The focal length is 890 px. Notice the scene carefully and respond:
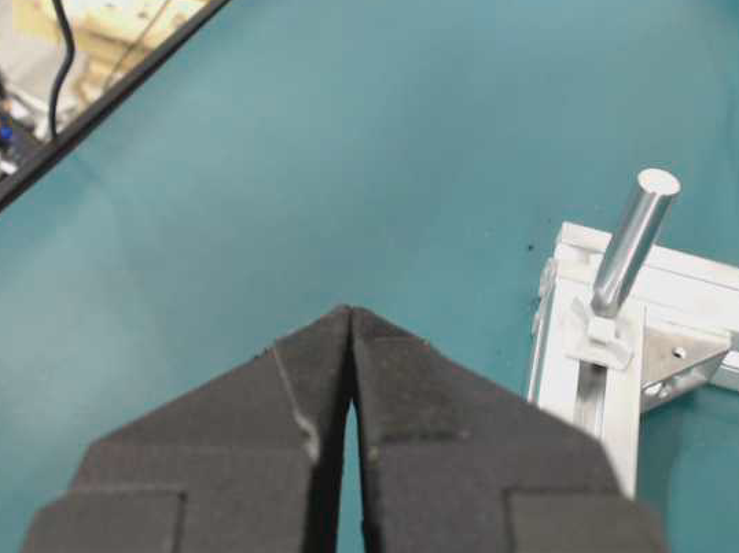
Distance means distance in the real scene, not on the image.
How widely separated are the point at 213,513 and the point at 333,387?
0.132 ft

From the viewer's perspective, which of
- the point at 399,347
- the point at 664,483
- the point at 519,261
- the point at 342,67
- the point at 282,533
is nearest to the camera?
the point at 282,533

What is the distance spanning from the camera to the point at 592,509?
78 millimetres

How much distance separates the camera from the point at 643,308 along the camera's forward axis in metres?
0.287

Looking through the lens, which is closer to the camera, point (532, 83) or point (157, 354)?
point (157, 354)

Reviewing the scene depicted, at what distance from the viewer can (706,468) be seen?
11.44 inches

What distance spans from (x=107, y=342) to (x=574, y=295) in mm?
154

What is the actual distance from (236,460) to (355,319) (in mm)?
59

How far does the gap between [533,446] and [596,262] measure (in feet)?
0.765

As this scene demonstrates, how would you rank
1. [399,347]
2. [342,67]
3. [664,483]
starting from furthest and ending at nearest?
[342,67] > [664,483] > [399,347]

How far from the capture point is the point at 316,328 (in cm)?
13.7

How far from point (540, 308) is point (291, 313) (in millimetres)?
89

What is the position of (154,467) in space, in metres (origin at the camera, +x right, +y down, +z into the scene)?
(-0.020, 0.018, 0.084)

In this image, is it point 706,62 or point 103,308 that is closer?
point 103,308

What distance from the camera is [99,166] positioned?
0.349 meters

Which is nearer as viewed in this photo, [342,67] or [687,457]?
[687,457]

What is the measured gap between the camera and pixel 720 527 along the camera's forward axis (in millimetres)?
276

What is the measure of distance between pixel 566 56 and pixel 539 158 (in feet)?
0.289

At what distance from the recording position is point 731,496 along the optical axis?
28.4cm

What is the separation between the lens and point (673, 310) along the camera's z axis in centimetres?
29.9

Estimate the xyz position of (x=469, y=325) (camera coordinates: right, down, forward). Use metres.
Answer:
(0.035, 0.018, 0.318)

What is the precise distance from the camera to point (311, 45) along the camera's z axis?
429 millimetres

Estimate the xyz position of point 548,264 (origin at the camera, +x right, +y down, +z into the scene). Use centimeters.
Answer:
(6.6, -0.4, 32.8)
